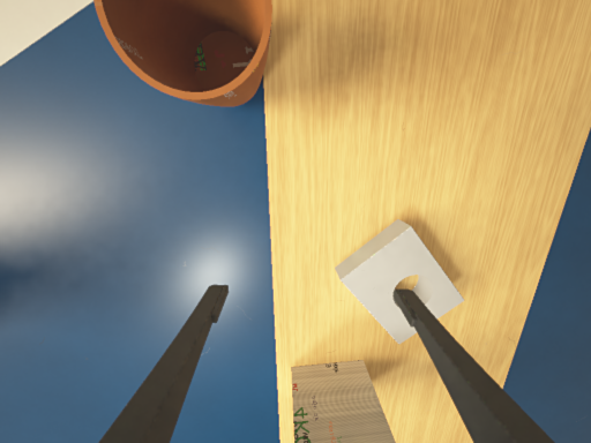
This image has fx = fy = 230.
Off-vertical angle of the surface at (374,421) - 0°
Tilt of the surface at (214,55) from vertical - 90°
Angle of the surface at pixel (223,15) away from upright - 10°
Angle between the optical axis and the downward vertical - 17°
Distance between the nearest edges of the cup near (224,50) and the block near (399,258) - 14.0 cm
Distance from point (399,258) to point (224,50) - 19.5 cm
